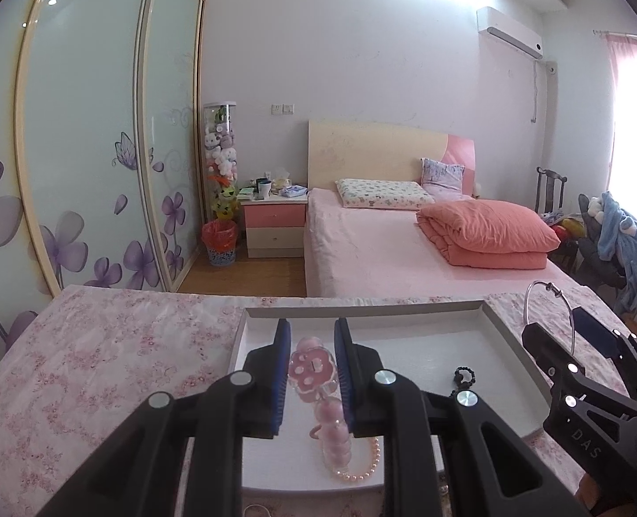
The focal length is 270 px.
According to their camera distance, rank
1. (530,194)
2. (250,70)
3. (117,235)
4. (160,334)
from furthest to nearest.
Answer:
(530,194) > (250,70) > (117,235) > (160,334)

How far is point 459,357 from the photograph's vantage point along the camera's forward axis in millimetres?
280

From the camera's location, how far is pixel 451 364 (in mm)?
271

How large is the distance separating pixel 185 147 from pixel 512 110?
2.992 meters

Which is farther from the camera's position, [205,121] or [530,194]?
[530,194]

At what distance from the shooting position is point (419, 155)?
201.4 cm

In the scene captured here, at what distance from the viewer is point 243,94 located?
1769 mm

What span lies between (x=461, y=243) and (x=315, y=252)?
0.678 meters

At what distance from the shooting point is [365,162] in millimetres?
2022

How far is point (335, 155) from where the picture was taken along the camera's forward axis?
1986 mm

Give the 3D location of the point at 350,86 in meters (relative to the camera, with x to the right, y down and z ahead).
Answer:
(0.259, -1.347, 1.809)

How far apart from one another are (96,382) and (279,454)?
0.226m

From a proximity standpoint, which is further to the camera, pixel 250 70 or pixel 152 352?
pixel 250 70

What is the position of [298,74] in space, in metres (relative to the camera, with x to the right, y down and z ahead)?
(-0.145, -1.425, 1.737)

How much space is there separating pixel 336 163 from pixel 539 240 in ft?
5.013

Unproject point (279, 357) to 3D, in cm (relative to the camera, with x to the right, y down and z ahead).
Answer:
(-1.3, 3.4, 8.8)

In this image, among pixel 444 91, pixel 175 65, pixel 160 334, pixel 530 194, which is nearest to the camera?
pixel 160 334

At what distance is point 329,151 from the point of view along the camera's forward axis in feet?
6.463

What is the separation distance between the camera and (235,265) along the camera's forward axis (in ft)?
6.284

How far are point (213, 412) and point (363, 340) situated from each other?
269 mm

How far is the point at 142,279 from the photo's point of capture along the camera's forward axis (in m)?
1.223

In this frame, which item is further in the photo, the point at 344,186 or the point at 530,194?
the point at 530,194

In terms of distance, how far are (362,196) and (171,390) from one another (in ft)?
5.357
